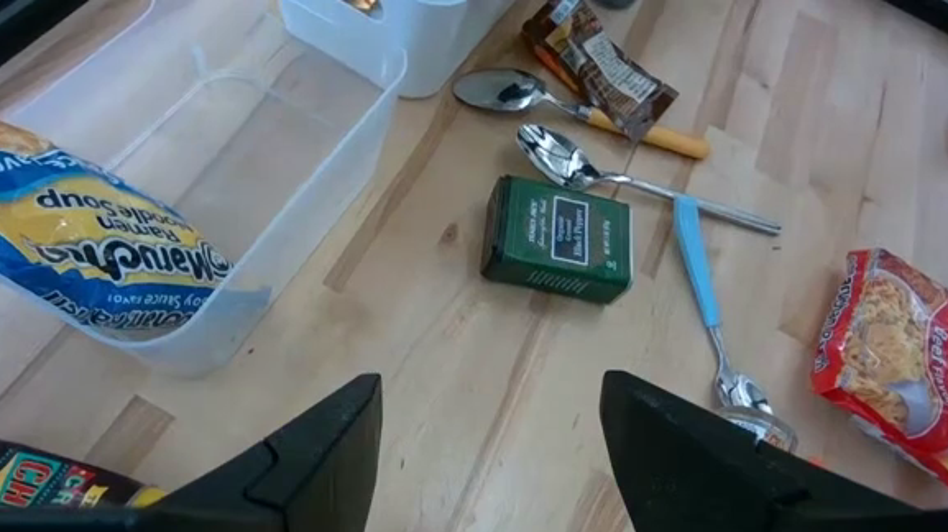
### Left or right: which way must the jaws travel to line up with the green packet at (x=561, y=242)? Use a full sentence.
In this image, the green packet at (x=561, y=242) sits on the gripper's right.

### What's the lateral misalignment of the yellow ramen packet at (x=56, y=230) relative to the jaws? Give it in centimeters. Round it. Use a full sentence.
The side offset from the fingertips to the yellow ramen packet at (x=56, y=230) works out to 15 cm to the left.

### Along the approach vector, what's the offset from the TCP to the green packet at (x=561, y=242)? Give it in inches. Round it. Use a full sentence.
Only counting the approach direction, the green packet at (x=561, y=242) is forward of the fingertip plane by 8 in.

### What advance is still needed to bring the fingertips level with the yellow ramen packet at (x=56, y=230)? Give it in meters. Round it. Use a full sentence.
The along-axis distance from the fingertips to the yellow ramen packet at (x=56, y=230) works out to 0.08 m.

